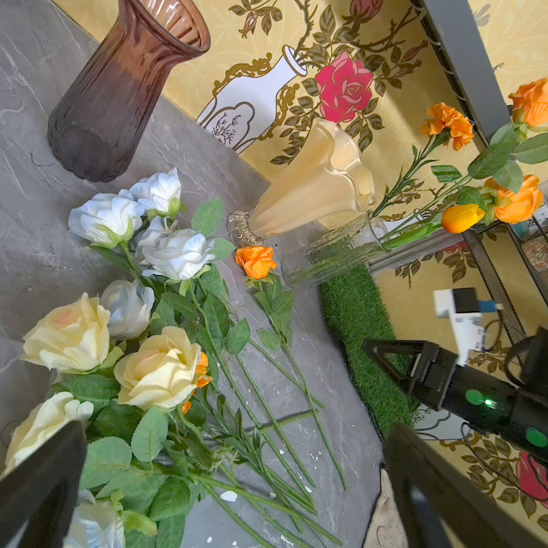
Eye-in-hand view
### what correction lines the end effector up with the smoky purple-brown vase? horizontal and vertical
Give it in m. Format: JSON Positive means right and down.
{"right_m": -0.062, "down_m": -0.136}

### In a straight line, how far is the orange fabric rose @ [256, 261] from the fingertips, in m? Format: JSON
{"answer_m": 0.446}

### Estimate how far the soft cream bloom @ [68, 341] sits to the left or right of the gripper tips. Give it in m. Format: JSON Use signs: + is right.
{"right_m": -0.128}

